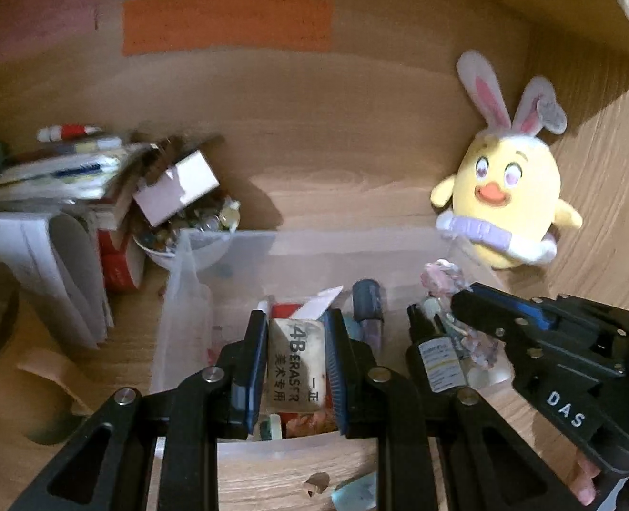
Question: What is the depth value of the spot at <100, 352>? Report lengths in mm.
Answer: roughly 195mm

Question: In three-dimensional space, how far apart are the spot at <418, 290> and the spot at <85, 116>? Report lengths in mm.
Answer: roughly 405mm

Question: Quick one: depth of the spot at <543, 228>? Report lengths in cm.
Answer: roughly 27.6cm

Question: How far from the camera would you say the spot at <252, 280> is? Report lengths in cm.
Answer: roughly 25.6cm

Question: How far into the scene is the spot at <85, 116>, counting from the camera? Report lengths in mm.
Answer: roughly 208mm

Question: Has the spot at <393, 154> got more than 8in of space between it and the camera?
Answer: yes

